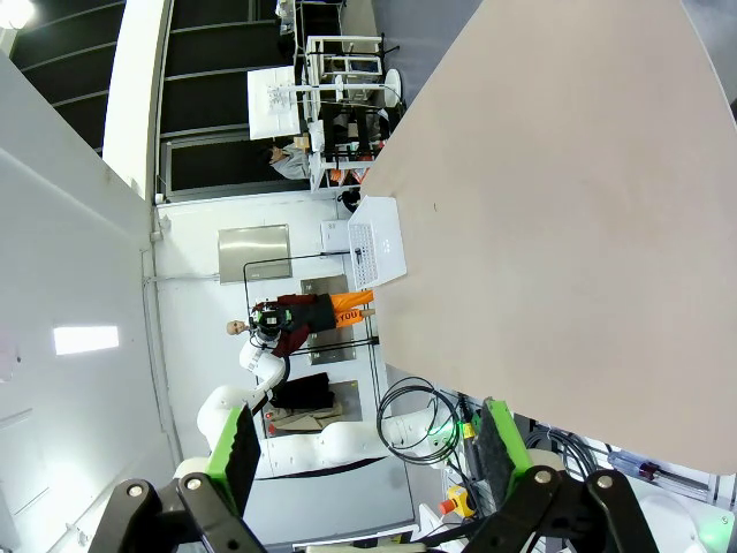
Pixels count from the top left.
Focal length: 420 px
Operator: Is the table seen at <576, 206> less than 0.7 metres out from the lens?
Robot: yes
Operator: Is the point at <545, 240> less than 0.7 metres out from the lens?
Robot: yes
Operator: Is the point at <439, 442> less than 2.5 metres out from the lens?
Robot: yes
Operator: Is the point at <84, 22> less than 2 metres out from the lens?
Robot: no
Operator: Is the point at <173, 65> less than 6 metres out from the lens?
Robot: yes
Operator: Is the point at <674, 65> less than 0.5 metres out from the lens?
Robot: yes
